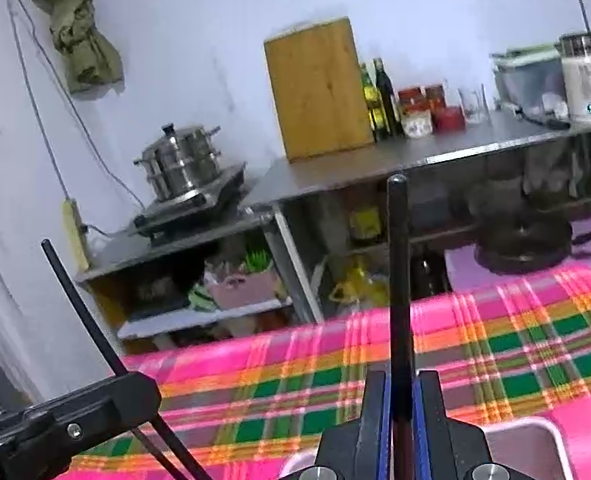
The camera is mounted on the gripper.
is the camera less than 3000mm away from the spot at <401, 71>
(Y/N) Y.
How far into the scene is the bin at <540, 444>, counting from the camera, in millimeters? 199mm.
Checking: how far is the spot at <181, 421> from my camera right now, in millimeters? 546mm.
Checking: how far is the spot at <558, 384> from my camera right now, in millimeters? 375mm.
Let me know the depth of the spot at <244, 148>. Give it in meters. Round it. 1.72m.
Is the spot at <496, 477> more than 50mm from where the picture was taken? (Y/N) Y.
